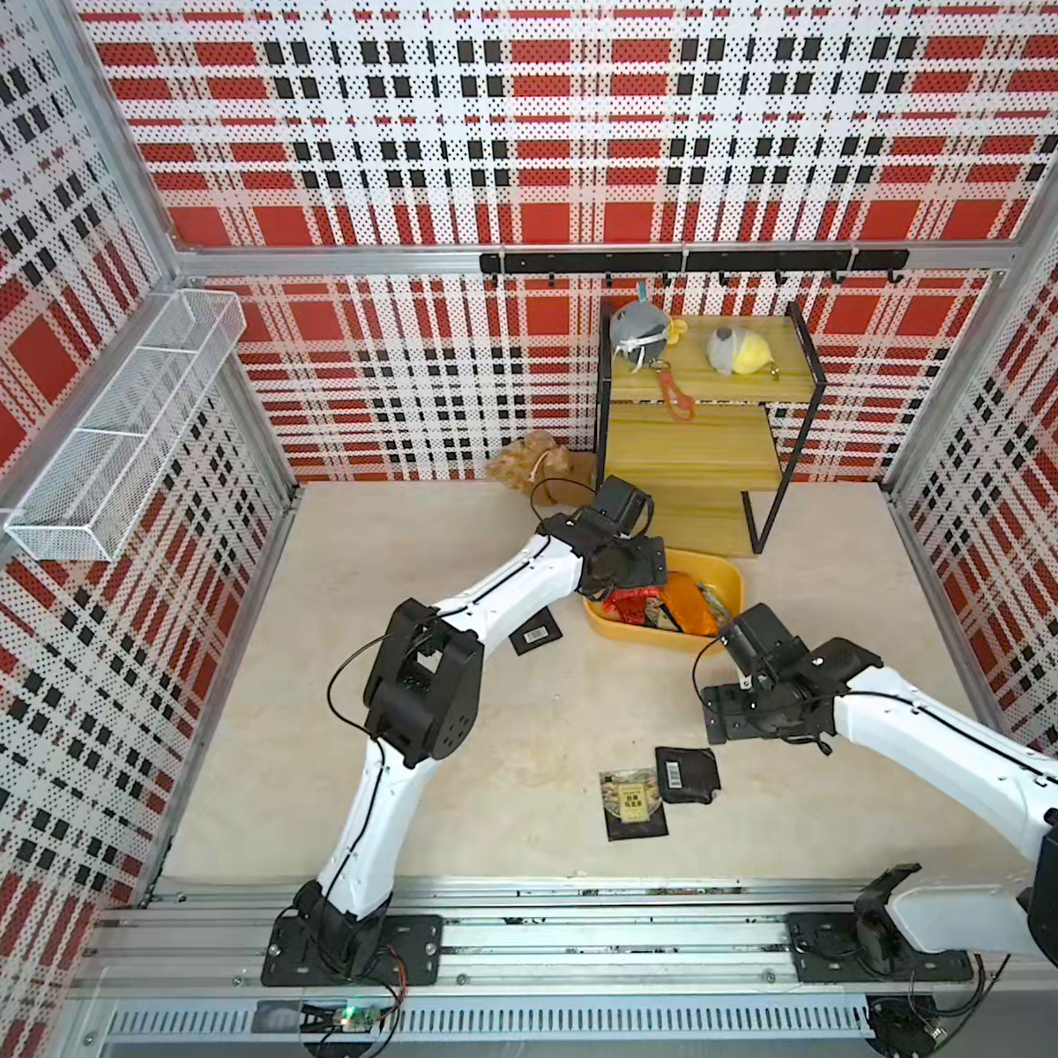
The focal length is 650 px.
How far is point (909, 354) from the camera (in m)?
1.07
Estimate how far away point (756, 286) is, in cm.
97.9
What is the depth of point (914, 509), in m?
1.24
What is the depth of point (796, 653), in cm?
66.7
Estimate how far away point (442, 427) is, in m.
1.21
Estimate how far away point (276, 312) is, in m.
1.00
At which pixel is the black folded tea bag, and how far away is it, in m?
(688, 774), 0.882 m
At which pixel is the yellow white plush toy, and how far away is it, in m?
(732, 351), 0.866 m
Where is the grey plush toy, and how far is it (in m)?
(638, 328), 0.870 m
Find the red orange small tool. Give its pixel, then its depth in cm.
(681, 406), 86.2 cm
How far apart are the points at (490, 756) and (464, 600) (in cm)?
38.3
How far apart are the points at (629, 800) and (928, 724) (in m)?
0.45
